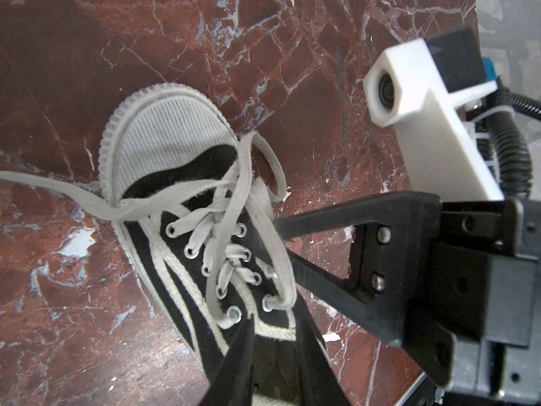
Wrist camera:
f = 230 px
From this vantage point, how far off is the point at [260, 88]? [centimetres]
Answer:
Approx. 20.0 cm.
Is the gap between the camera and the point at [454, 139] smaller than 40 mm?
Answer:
No.
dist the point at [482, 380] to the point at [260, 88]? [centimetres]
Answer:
Approx. 21.1 cm.
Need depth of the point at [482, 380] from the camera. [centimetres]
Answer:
Approx. 7.5 cm.
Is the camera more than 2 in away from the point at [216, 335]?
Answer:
Yes.
